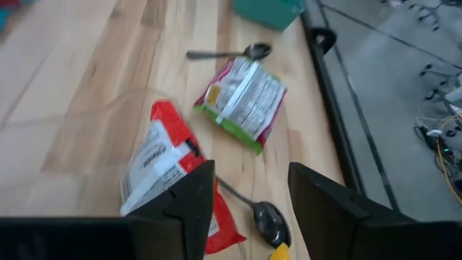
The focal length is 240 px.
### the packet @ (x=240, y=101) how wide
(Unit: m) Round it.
0.11 metres or so.

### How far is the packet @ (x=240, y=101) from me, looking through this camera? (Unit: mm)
Roughly 314 millimetres from the viewpoint.

